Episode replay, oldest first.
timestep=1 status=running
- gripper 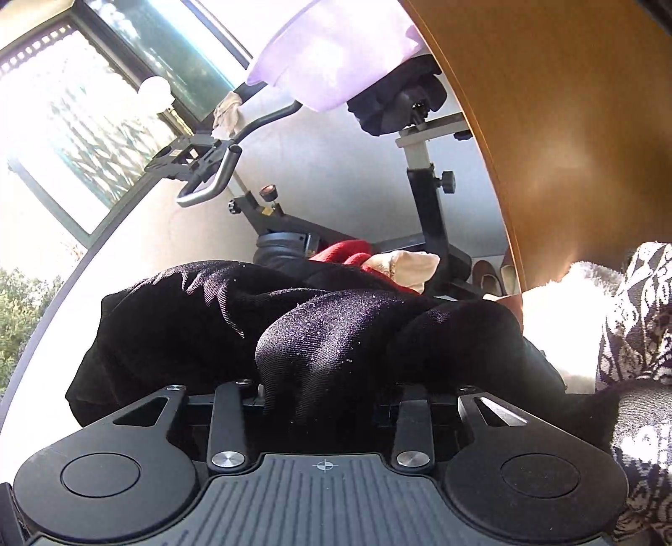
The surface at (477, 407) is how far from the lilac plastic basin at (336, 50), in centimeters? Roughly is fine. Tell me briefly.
Straight line: 54 centimetres.
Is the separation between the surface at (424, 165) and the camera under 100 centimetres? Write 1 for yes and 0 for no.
1
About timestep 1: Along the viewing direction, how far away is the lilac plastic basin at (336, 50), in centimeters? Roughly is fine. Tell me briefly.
Looks like 41 centimetres.
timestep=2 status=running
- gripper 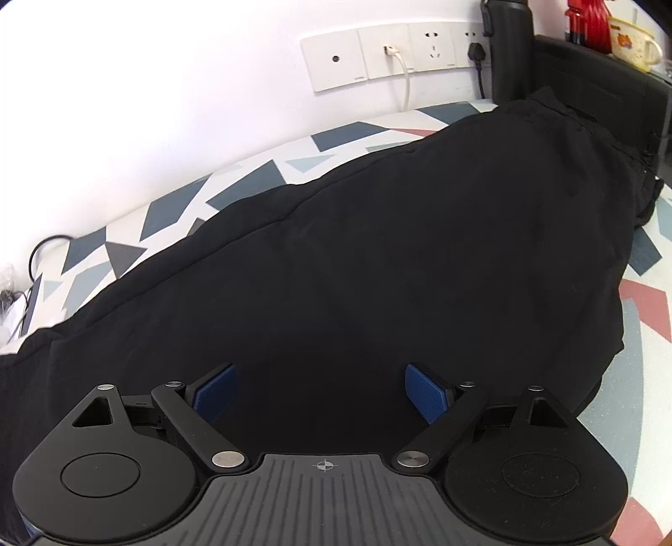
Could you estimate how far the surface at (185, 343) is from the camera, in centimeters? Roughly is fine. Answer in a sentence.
I'd estimate 21 centimetres.
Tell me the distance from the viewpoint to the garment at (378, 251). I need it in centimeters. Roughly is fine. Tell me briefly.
Maybe 21 centimetres.
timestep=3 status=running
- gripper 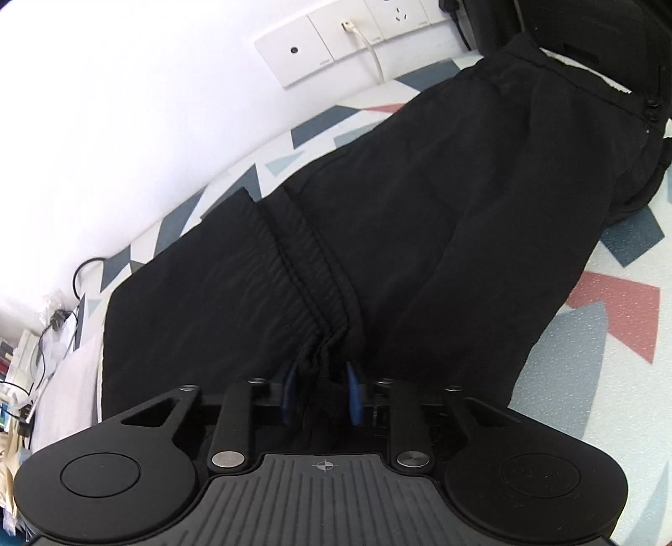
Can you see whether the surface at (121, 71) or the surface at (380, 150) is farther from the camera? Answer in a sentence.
The surface at (121, 71) is the farther one.
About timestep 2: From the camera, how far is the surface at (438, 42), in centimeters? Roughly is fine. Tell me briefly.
Maybe 36 centimetres.
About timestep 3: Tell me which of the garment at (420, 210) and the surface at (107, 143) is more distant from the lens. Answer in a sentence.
The surface at (107, 143) is further.
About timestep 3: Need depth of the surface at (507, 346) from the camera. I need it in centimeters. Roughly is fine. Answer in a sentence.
The depth is 13 centimetres.
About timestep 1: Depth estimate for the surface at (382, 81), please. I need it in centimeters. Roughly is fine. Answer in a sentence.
It's 47 centimetres away.
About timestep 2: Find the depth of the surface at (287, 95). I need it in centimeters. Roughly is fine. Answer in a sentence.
Its depth is about 39 centimetres.
